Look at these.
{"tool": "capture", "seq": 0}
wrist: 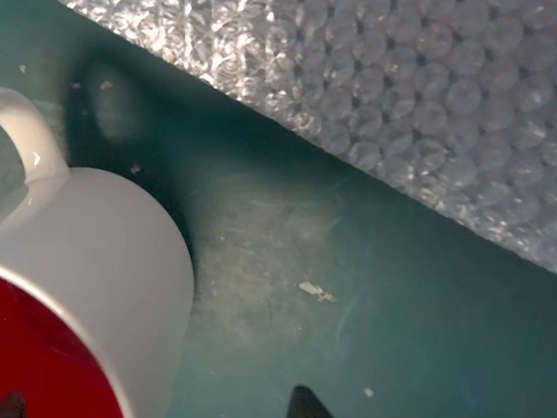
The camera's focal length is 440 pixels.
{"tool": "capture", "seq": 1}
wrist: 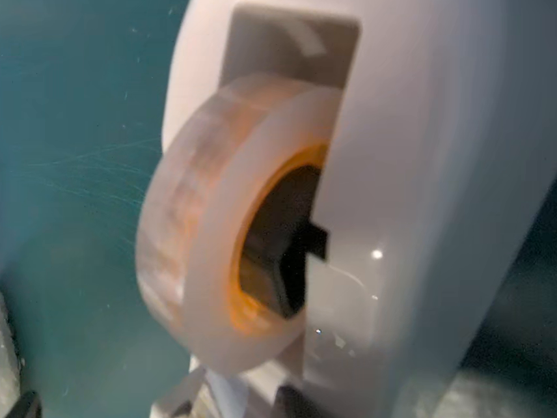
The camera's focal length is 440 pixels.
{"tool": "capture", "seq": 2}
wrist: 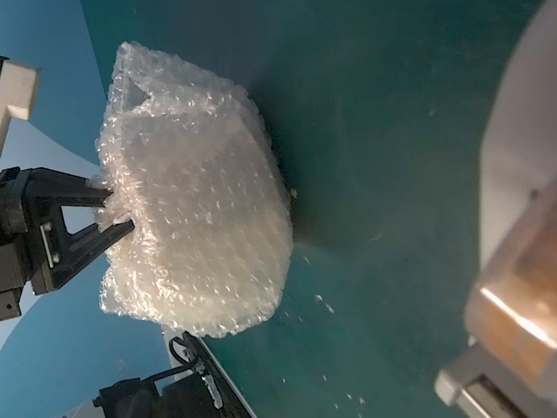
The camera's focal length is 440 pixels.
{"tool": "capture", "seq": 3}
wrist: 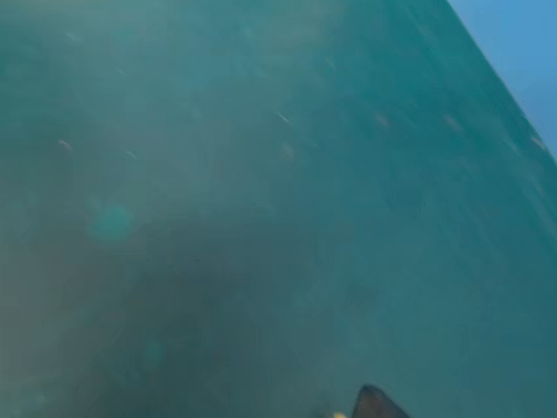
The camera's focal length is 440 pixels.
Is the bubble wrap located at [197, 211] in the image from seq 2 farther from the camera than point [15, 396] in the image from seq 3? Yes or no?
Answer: yes
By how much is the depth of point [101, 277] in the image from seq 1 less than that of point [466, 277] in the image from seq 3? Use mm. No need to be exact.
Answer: 61
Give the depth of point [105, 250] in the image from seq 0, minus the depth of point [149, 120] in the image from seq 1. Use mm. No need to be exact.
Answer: -43
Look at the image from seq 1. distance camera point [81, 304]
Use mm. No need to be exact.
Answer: 200
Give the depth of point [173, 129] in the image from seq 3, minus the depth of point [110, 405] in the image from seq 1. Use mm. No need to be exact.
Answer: 36
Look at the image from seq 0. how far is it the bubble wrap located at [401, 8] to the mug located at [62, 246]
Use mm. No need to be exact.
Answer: 118
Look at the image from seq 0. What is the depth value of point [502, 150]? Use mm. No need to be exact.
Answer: 162
